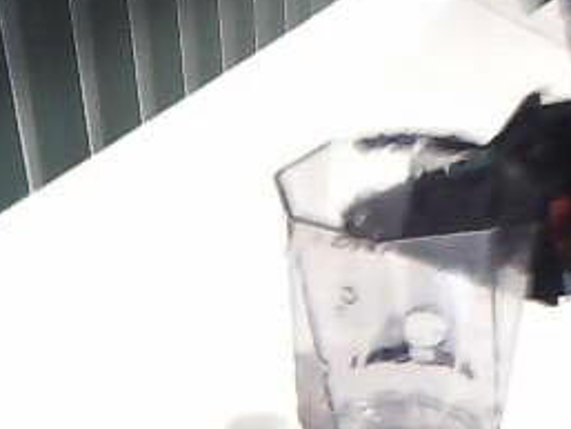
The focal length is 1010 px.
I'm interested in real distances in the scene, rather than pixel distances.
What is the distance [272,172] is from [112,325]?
28.3 centimetres

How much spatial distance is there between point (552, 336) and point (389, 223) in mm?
341

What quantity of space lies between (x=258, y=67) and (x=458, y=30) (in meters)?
0.415

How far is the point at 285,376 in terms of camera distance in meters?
0.591

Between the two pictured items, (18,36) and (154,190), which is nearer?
(18,36)

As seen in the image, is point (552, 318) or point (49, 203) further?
point (49, 203)

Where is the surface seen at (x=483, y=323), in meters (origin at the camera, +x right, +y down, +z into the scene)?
(0.062, 0.034, 0.312)

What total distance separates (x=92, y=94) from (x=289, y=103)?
0.317 metres

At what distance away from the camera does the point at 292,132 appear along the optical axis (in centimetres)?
98.7

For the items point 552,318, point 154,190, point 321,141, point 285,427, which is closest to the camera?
point 285,427

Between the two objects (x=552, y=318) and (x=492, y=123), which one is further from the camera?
(x=492, y=123)

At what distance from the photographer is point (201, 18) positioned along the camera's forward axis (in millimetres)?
902

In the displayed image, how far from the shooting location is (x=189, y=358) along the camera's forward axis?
24.02 inches

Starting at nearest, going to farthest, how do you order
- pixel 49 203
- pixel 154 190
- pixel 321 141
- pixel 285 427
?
pixel 285 427
pixel 49 203
pixel 154 190
pixel 321 141

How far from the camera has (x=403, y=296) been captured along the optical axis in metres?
0.305

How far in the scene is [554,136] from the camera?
0.337 m

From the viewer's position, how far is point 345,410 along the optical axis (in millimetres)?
320

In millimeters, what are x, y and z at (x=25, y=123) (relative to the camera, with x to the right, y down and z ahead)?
(-174, -60, 685)

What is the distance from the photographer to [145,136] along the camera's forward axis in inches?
32.22

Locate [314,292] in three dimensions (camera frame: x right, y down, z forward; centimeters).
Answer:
(0.9, 2.4, 30.5)

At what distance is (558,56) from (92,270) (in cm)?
69.8

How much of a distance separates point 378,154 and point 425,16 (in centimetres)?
110.4

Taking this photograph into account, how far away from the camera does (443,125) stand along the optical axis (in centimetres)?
99.4
